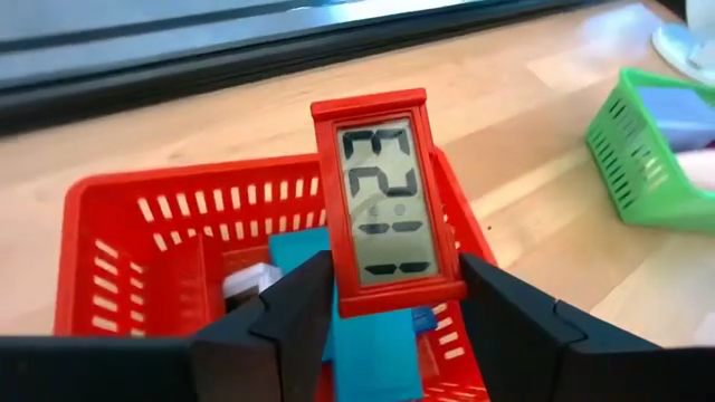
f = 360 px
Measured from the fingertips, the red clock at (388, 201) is 22 mm away.
